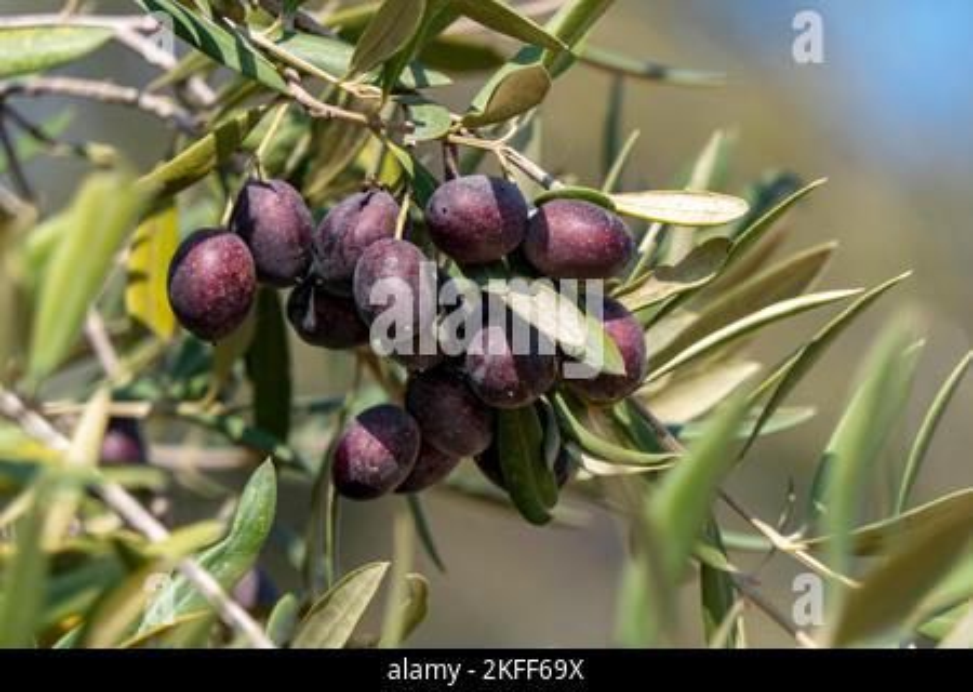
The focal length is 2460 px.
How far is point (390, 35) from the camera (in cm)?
50.6
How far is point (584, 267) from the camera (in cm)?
49.5
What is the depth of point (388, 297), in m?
0.491
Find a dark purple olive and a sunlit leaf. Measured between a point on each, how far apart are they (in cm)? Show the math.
Dark purple olive: at (212, 284), depth: about 50.8 cm
Sunlit leaf: at (81, 267), depth: about 39.9 cm
Difference in the image plane: about 0.9 cm
Depth difference = 50.8 - 39.9 = 10.9 cm
Straight-line distance = sqrt(difference in the image plane^2 + depth difference^2) = sqrt(0.9^2 + 10.9^2) = 10.9 cm
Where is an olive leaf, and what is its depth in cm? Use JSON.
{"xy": [682, 206], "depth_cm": 51.6}
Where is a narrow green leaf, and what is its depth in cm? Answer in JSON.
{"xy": [865, 435], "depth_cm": 40.3}
